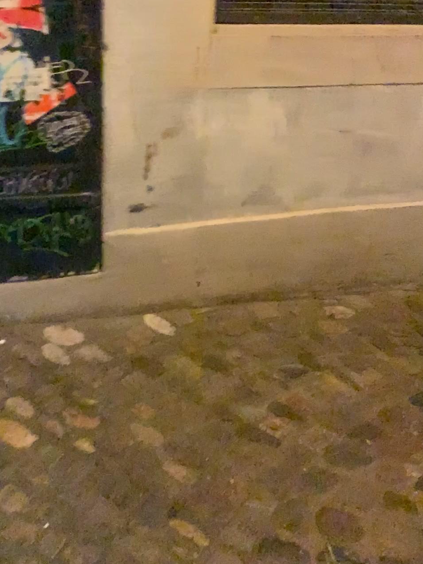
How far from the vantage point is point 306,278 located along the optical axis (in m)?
2.60

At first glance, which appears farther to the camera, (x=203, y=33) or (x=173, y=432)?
(x=203, y=33)

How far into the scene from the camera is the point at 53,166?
2061 millimetres

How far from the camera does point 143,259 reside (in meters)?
2.30

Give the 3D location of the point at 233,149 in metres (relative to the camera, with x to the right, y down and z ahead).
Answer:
(0.07, -0.43, 2.28)

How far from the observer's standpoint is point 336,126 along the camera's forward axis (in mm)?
2402

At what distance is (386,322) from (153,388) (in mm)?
930

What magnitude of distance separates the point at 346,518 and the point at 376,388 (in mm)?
569

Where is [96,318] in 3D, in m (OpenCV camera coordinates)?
(-0.37, 0.12, 2.29)

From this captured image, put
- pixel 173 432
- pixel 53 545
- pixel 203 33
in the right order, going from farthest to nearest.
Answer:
1. pixel 203 33
2. pixel 173 432
3. pixel 53 545

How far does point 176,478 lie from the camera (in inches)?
68.6

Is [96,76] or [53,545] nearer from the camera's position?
[53,545]

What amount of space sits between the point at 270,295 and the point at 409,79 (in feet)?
2.90

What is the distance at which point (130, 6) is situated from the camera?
196 cm

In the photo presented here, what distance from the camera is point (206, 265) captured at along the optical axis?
94.8 inches

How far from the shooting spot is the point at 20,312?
221cm

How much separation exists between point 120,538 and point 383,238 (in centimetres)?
156

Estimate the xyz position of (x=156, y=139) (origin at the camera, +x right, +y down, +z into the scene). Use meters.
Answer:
(-0.17, -0.44, 2.16)

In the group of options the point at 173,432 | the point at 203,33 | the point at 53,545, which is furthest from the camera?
the point at 203,33

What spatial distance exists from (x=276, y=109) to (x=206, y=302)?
689 millimetres

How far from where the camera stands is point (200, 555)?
1549 mm

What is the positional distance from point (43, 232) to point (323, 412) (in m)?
0.97
